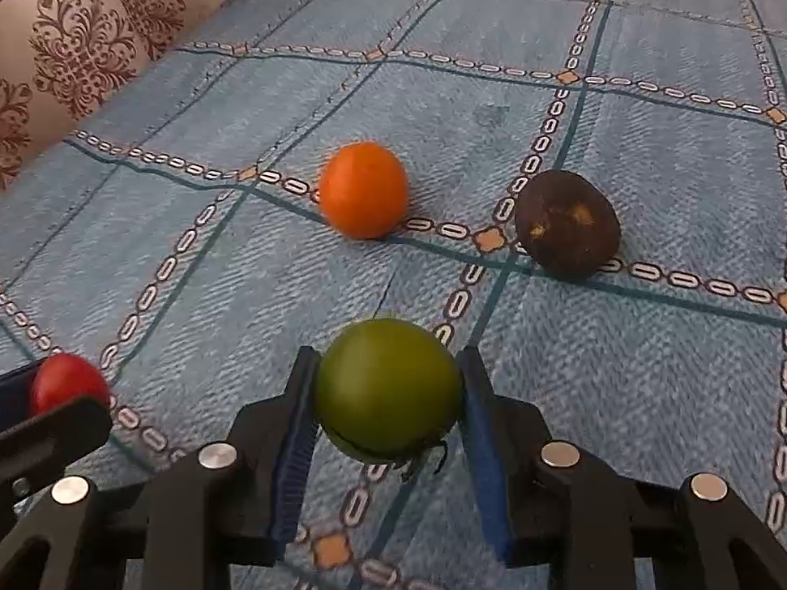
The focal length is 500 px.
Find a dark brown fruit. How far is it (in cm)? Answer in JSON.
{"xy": [566, 224], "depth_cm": 16.5}
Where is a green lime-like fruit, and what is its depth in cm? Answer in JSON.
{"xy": [388, 396], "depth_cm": 10.2}
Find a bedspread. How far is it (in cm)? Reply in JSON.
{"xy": [674, 129], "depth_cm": 21.5}
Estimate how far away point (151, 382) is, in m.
0.178
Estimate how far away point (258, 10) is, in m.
0.430
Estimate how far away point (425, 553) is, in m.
0.121
